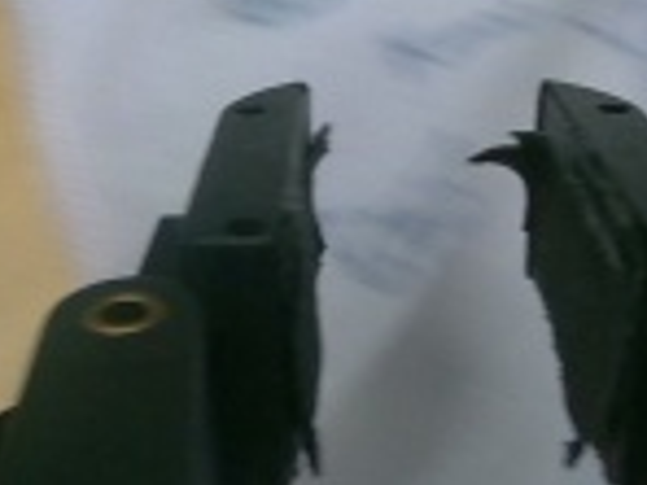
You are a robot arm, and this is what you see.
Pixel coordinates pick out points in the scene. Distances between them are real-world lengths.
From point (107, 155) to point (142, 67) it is 1.8 cm.
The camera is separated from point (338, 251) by 15.3 cm.
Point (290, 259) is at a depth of 8.2 cm.
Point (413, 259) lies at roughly 15.2 cm from the camera.
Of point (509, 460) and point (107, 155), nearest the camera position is point (509, 460).
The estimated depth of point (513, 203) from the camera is 15.5 cm.
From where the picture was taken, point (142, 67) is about 17.0 cm away.
